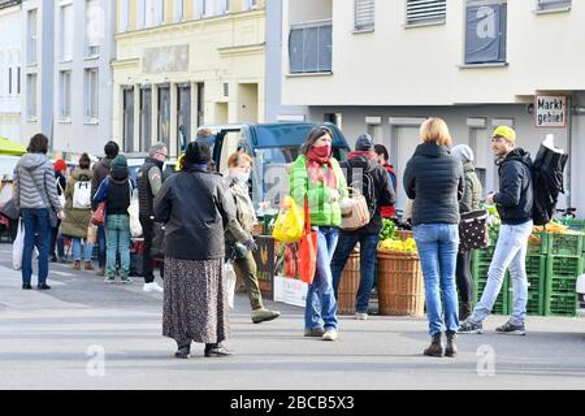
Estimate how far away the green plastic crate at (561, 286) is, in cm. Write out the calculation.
Edges: (546, 286), (576, 286)
Actual size ≈ 31.1 cm
Apparent size = 576 - 546 = 30 px
Focal length ≈ 1720 px
Distance = focal length × actual size / apparent size = 1720 × 31.1 / 30 = 1783.1 cm
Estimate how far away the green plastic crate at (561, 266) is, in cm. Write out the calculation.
Edges: (546, 264), (581, 267)
Actual size ≈ 36.5 cm
Apparent size = √((581 - 546)² + (267 - 264)²) = 35 px
Distance = focal length × actual size / apparent size = 1720 × 36.5 / 35 = 1793.7 cm
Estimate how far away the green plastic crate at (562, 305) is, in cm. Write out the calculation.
Edges: (544, 304), (576, 304)
Actual size ≈ 33.8 cm
Apparent size = 576 - 544 = 32 px
Distance = focal length × actual size / apparent size = 1720 × 33.8 / 32 = 1816.7 cm
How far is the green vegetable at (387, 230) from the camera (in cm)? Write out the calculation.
Edges: (385, 218), (385, 239)
Actual size ≈ 22.6 cm
Apparent size = 239 - 218 = 21 px
Distance = focal length × actual size / apparent size = 1720 × 22.6 / 21 = 1851.0 cm
